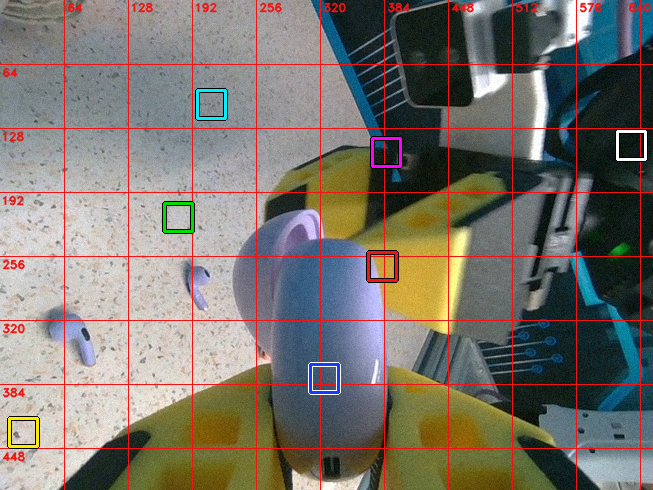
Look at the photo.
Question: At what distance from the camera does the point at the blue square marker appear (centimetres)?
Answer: ~6.2 cm

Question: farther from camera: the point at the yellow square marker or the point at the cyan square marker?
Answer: the point at the cyan square marker

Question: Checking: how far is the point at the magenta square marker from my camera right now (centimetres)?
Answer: ~19.5 cm

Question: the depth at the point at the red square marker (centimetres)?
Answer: ~12.1 cm

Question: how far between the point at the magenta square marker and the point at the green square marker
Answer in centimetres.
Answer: ~18.2 cm

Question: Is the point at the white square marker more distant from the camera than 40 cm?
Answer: no

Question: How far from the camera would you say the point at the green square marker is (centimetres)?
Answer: ~30.4 cm

